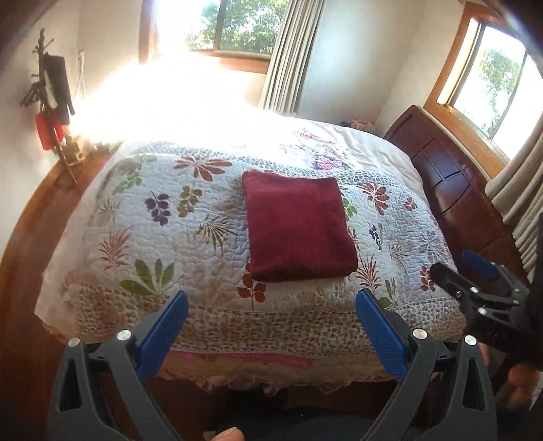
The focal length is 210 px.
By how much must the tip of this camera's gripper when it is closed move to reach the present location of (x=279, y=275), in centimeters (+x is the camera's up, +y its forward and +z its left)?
(-5.0, 26.6, -1.5)

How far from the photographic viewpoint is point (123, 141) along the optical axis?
5.903 ft

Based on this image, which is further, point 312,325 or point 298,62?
point 298,62

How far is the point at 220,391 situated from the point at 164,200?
2.828 ft

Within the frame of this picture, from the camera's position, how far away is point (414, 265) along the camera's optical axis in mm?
593

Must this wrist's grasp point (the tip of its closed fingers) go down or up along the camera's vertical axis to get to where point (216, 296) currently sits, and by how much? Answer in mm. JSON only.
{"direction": "down", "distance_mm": 102}

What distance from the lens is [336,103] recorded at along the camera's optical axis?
181.7 cm

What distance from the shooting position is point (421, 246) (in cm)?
62.1

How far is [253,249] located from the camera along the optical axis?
40.6 cm

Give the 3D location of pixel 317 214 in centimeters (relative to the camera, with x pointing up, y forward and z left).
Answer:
(3.7, 44.6, -10.0)

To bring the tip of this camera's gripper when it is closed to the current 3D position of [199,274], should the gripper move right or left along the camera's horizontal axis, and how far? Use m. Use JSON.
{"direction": "left", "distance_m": 0.153}

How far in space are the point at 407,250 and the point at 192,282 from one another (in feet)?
2.28

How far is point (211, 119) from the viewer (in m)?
1.22

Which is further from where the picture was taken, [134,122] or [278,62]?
[134,122]

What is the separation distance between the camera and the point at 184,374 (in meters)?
0.52

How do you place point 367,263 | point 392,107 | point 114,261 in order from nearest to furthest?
point 114,261
point 367,263
point 392,107

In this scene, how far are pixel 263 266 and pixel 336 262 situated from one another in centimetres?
15.1

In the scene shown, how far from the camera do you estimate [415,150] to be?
123.9 cm

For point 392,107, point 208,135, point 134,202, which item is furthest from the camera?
point 392,107

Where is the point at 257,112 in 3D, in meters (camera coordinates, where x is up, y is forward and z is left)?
(0.872, 1.352, 0.099)

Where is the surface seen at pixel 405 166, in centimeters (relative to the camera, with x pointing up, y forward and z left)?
(42.3, 111.2, -87.9)

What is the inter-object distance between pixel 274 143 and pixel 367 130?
1.31 metres

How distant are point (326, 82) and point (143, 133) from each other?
1.70m

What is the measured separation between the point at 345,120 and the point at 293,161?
4.767ft

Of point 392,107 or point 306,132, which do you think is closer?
point 306,132

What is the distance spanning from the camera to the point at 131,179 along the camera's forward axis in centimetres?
46.0

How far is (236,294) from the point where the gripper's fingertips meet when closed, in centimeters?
30.7
